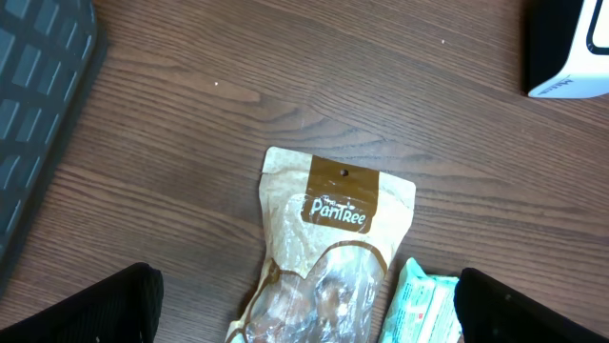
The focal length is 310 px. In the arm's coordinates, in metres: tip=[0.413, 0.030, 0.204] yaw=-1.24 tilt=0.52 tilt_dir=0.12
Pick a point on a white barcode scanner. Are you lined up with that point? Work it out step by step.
White barcode scanner: at (567, 23)
Where the gripper would land: (280, 220)
Gap right in the image ≈ 0.257 m
Gap up in the image ≈ 0.179 m
Image right, in the arm's axes = (cos(yaw), sin(yaw)) = (cos(-1.24), sin(-1.24)) = (0.325, -0.946)
Image up, in the arm's axes = (-sin(yaw), cos(yaw)) = (0.946, 0.325)
Move = gap right × image right + gap up × image up = 0.257 × (0.325, -0.946) + 0.179 × (0.946, 0.325) = (0.253, -0.185) m
Target = tip + move = (0.413, 0.030) + (0.253, -0.185) = (0.666, -0.155) m
Length of the move = √(0.253² + (-0.185)²) = 0.313 m
Lined up (within 0.02 m)? 0.313 ≥ 0.02, so no
